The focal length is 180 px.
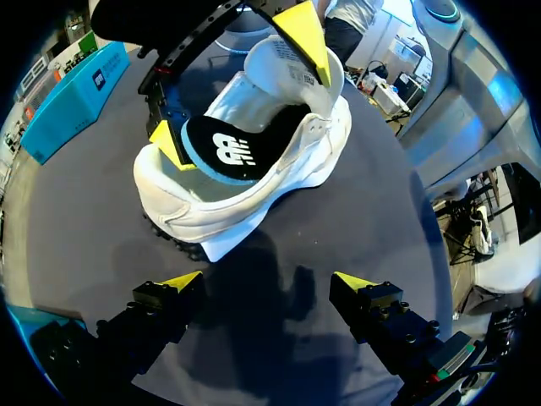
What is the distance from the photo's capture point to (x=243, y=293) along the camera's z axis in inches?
6.59

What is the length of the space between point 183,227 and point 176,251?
93 mm

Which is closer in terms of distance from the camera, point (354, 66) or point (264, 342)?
point (264, 342)

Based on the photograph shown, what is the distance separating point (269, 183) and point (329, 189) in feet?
0.43

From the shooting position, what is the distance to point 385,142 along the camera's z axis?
10.95 inches

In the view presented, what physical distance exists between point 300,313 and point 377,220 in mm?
159

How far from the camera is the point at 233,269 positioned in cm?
17.5

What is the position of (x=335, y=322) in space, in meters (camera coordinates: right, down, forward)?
(0.076, 0.132, 0.164)

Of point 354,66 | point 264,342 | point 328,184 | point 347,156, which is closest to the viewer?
point 264,342

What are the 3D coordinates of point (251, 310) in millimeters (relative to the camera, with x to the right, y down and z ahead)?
(-18, 107, 161)

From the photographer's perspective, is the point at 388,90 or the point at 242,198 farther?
the point at 388,90

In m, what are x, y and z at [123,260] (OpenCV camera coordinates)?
(-0.176, 0.064, 0.157)

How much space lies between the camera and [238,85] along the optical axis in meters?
0.13

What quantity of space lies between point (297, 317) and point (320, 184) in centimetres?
16.2

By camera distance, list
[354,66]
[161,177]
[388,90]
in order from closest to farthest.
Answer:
[161,177] → [388,90] → [354,66]

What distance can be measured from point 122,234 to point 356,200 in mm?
309

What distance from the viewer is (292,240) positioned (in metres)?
0.19

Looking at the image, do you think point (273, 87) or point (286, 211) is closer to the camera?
point (273, 87)

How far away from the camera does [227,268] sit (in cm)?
17.5

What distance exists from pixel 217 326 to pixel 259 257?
89 mm

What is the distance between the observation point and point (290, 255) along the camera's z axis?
0.19 meters

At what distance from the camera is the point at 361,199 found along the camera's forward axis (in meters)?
0.22

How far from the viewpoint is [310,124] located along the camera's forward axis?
112mm
